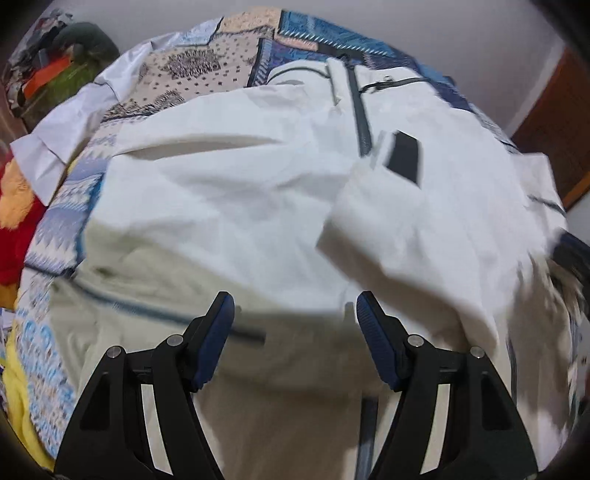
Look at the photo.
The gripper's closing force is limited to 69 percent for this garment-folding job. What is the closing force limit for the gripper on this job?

The closing force limit is 69 percent.

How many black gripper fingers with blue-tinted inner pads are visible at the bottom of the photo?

There are two gripper fingers.

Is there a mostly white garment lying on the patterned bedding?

Yes, there is.

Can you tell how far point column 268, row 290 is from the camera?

~16.3 centimeters

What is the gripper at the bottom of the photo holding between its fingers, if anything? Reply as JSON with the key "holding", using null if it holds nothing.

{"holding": null}

